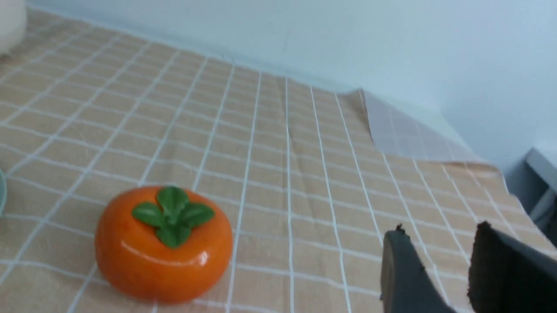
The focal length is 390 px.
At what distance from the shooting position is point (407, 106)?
77.7 cm

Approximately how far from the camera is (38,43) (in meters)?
0.563

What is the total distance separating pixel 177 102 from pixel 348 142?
0.244m

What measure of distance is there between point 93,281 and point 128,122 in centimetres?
23.0

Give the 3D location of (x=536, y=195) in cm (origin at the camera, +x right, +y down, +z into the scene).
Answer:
(57.4, 7.3, 91.1)

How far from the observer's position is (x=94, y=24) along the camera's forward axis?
0.695 metres

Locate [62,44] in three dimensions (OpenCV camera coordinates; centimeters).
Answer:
(-33.0, -17.6, 58.4)

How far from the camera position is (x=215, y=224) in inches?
10.48

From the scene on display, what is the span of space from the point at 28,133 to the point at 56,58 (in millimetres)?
204

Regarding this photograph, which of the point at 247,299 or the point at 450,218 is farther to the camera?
the point at 450,218

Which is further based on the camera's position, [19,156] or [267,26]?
[267,26]

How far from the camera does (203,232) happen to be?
257mm

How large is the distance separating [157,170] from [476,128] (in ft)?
2.231

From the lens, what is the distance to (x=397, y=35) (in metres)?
0.723

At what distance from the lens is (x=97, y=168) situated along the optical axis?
36.9 cm

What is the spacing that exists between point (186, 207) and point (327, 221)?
170 mm

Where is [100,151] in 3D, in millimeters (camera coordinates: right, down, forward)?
(-184, -12, 392)

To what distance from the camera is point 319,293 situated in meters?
0.314

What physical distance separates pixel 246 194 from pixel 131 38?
43.9 centimetres

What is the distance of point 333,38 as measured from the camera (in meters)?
0.725

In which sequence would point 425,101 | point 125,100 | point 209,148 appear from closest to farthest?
point 209,148, point 125,100, point 425,101

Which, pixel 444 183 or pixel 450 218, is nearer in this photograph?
pixel 450 218

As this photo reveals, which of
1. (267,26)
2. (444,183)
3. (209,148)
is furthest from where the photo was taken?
(267,26)
